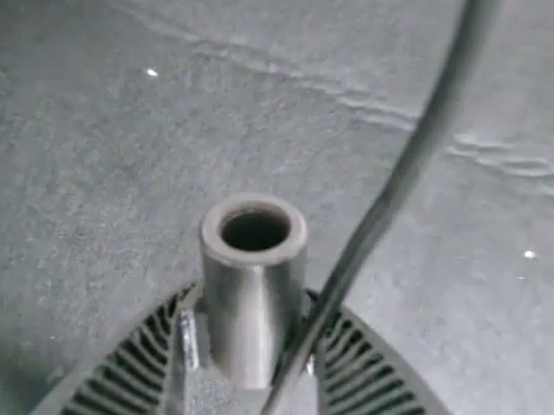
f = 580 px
> How wide is the dark metal tube sleeve, so I know how far to open the claw?
0.019 metres
